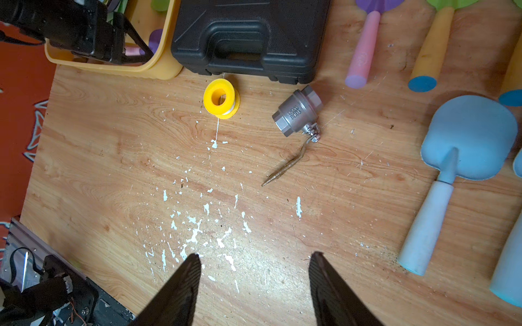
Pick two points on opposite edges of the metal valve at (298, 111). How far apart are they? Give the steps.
Real span ≈ 6.5 cm
Edges: (286, 99), (319, 133)
Span in the image = sqrt((319 - 286)^2 + (133 - 99)^2) = 47 px
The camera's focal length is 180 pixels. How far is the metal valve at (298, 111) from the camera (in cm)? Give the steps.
Distance = focal length * real span / span in the image = 180 * 6.5 / 47 = 24.9 cm
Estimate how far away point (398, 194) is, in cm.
23.7
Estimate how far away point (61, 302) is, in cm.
40.0
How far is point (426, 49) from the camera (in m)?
0.214
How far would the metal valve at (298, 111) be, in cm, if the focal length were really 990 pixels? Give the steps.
Distance = focal length * real span / span in the image = 990 * 6.5 / 47 = 136.9 cm
